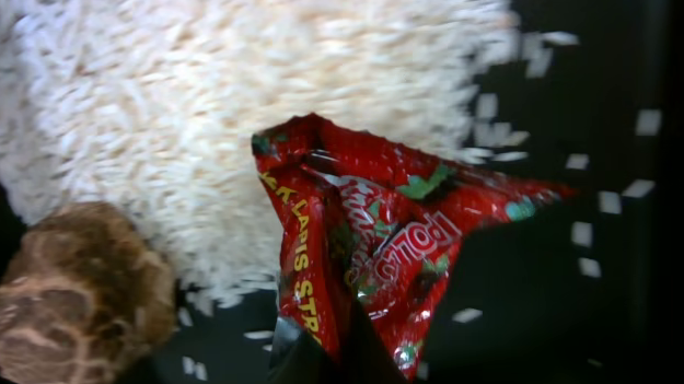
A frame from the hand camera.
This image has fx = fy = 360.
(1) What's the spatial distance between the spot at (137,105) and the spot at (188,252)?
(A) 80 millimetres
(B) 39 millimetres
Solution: B
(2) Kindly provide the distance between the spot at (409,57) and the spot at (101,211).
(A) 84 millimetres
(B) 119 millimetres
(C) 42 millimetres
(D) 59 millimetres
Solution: A
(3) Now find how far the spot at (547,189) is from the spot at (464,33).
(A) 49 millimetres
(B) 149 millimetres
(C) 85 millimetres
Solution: A
